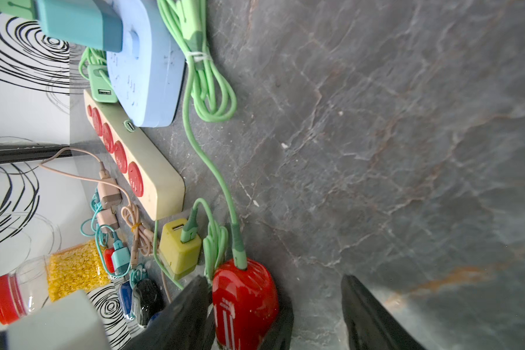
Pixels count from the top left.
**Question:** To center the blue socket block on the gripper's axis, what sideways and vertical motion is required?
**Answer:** Left by 102mm, up by 83mm.

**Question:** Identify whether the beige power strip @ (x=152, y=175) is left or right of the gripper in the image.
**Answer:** Left.

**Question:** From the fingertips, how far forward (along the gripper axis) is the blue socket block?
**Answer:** ~106mm.

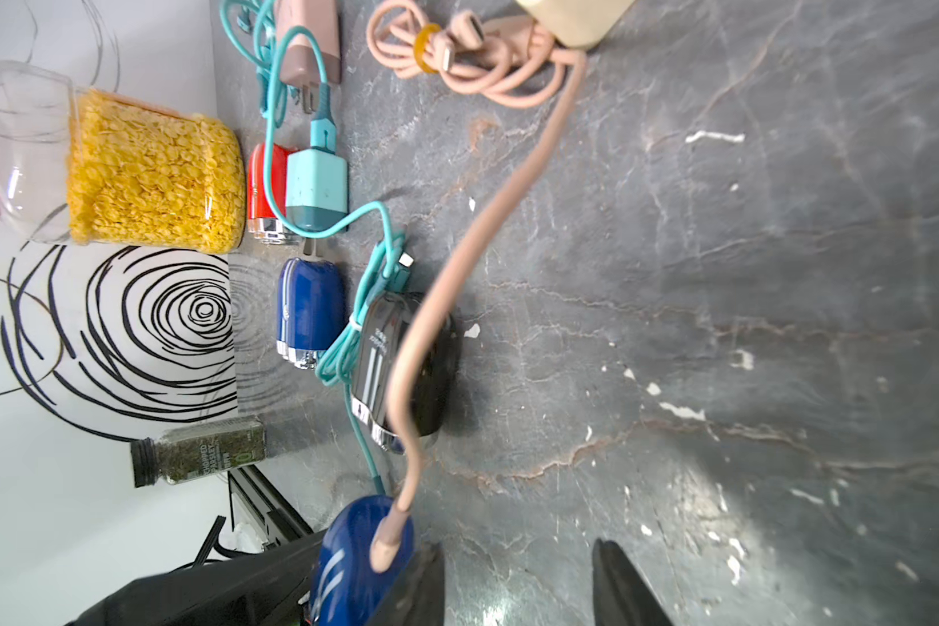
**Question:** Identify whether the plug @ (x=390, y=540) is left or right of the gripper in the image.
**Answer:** Left.

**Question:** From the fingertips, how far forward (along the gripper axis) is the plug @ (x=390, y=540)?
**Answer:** ~19mm.

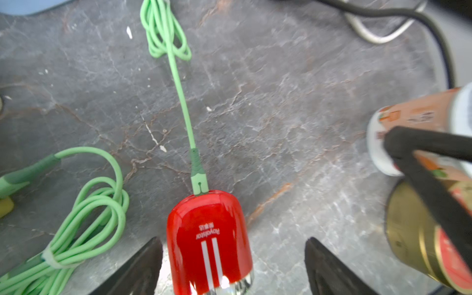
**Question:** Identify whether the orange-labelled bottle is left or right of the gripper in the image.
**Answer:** Right.

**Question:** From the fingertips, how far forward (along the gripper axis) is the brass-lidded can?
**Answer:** ~46mm.

